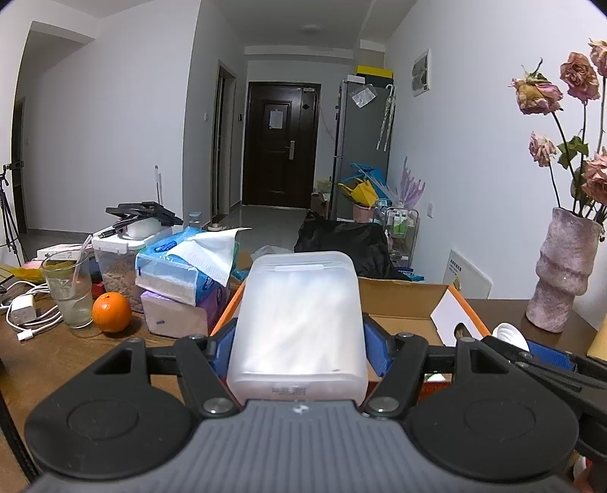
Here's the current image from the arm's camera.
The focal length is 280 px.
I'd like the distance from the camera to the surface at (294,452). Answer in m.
0.04 m
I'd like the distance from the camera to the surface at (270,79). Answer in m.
3.89 m
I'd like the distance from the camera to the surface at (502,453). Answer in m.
0.03 m
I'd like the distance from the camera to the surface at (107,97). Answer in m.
2.04 m
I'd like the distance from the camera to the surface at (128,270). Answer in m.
0.37 m
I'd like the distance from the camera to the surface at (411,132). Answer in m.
2.06 m
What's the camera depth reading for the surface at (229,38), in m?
2.77 m
